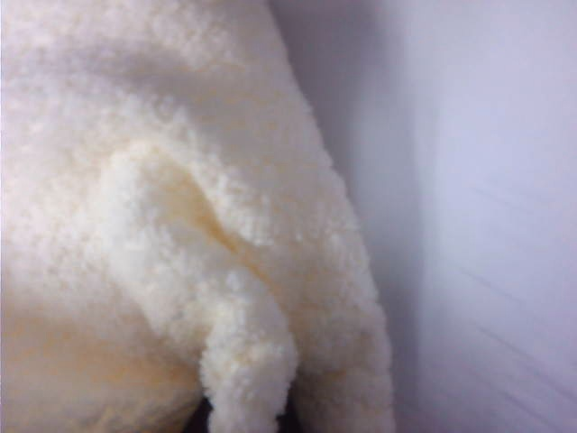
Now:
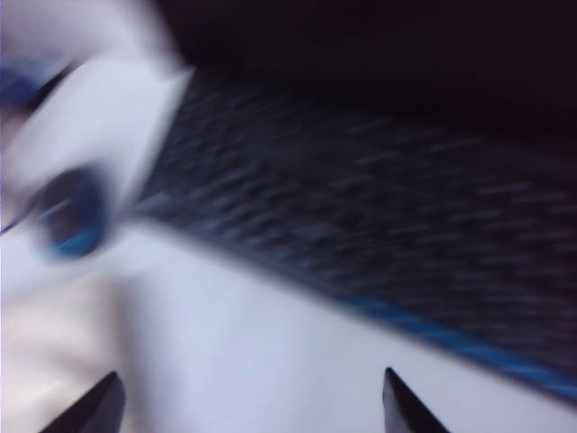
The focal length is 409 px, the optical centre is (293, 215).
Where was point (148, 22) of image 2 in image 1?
out of view
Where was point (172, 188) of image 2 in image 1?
out of view
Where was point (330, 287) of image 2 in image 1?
out of view
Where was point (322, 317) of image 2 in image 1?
out of view
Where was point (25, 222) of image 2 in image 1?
out of view
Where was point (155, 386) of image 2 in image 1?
out of view
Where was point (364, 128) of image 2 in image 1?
out of view
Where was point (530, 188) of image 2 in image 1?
out of view
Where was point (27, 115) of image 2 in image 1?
out of view
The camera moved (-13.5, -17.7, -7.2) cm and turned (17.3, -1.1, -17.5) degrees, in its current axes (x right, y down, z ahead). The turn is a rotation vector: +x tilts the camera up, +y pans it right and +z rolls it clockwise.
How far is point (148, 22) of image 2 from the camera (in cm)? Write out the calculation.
In image 1: out of view, so can't triangulate
Estimated depth ~ 40.1 cm
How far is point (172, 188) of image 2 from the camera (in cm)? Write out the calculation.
In image 1: out of view, so can't triangulate
Estimated depth ~ 33.6 cm
